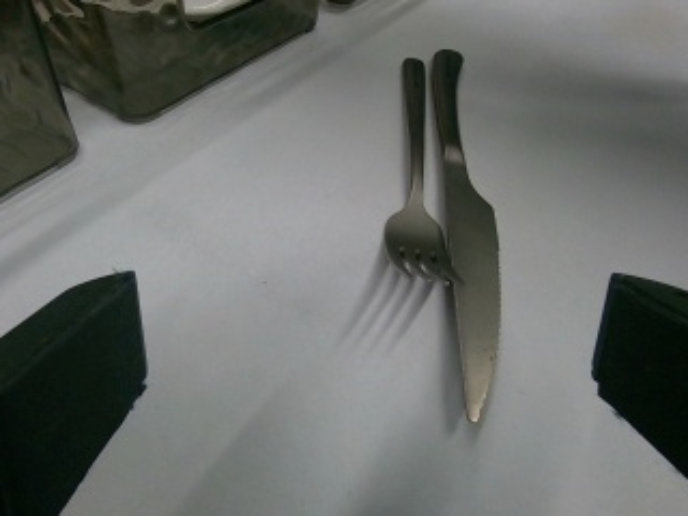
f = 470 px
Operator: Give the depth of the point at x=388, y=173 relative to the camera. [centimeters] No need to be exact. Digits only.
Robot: 21
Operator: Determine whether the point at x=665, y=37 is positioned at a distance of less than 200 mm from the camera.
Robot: No
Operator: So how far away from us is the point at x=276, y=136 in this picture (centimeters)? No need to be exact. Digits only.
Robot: 21
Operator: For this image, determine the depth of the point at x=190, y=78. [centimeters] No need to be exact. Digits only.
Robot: 22
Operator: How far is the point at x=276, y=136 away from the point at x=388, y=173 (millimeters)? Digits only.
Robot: 54
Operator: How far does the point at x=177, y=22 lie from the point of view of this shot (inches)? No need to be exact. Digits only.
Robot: 8
